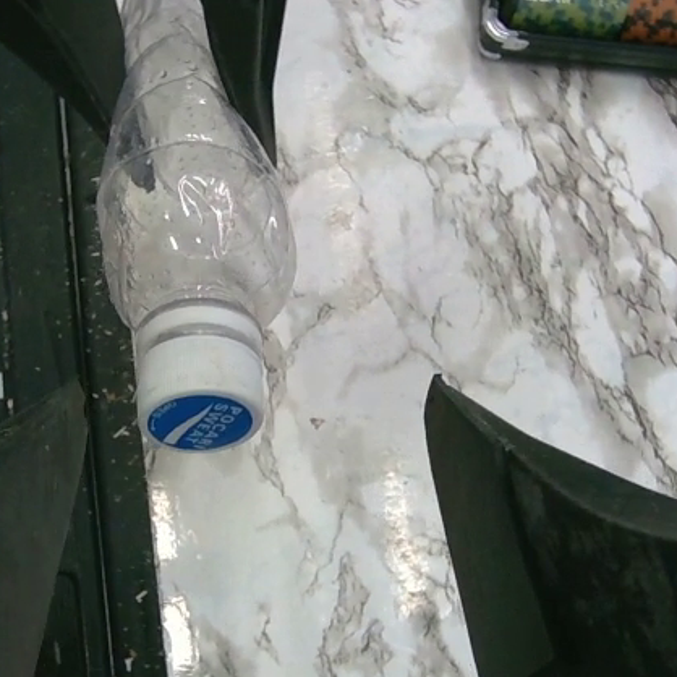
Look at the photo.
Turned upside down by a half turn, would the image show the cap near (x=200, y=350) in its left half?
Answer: no
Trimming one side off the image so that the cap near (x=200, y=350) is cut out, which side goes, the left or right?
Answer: left
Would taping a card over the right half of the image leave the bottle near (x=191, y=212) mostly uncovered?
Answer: yes
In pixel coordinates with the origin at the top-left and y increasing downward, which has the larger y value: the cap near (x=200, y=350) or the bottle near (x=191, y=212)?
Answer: the cap
